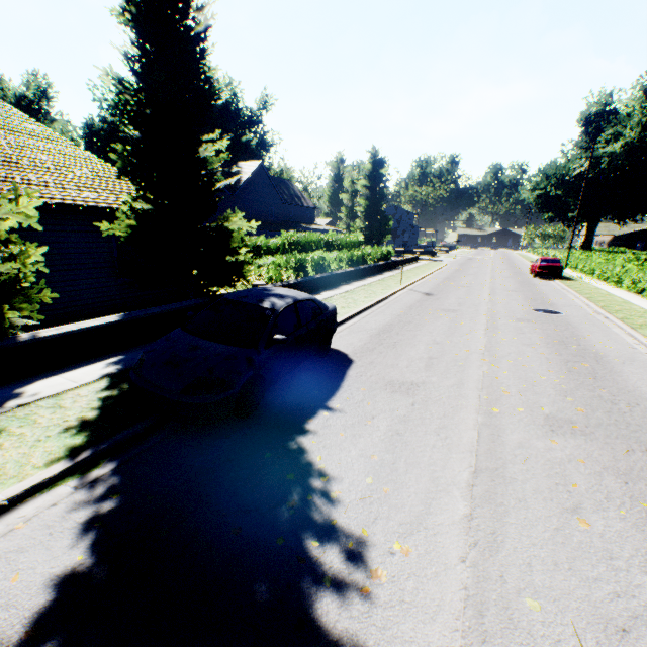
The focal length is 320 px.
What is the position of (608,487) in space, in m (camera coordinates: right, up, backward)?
(3.54, -2.04, -4.02)

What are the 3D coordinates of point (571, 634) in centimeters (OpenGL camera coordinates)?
(192, -241, -250)

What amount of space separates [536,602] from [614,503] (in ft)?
6.36

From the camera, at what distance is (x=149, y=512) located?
345cm

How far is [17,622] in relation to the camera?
246 cm

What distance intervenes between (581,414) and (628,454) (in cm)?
107

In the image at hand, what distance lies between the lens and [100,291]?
11.0 meters

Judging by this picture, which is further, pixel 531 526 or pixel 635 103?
pixel 635 103

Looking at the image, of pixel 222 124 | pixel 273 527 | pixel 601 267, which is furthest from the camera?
pixel 222 124

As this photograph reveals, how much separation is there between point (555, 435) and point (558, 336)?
6.77 meters

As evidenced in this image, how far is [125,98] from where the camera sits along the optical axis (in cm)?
920

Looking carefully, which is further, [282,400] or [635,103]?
[635,103]

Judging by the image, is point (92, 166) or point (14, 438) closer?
point (14, 438)

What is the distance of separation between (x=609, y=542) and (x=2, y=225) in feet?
33.3

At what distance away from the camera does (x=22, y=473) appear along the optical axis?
3764 millimetres

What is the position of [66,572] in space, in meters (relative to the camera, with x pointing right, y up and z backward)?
(-2.24, -2.17, -2.82)

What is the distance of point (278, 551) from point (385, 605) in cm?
103

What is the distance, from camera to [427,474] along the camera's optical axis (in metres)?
4.13

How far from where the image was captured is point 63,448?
4.21 m

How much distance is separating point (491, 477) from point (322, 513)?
2.23 metres

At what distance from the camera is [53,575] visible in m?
2.79

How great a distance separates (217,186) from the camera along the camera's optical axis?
1090 cm

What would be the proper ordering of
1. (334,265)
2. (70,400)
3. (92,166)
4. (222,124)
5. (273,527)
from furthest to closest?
(222,124), (334,265), (92,166), (70,400), (273,527)
